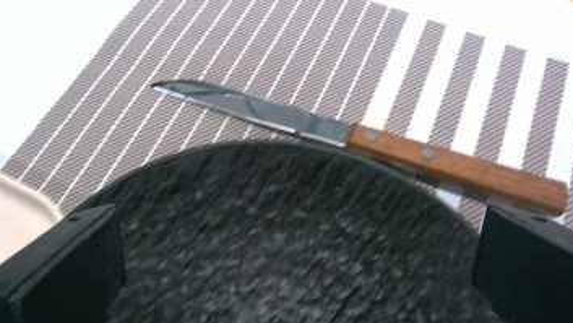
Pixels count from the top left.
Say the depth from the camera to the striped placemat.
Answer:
about 196 mm
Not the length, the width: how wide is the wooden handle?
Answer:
about 13 mm
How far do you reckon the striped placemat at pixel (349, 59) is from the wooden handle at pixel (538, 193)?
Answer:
about 112 mm
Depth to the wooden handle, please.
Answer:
about 152 mm
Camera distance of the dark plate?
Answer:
about 144 mm
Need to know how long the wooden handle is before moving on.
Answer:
about 96 mm
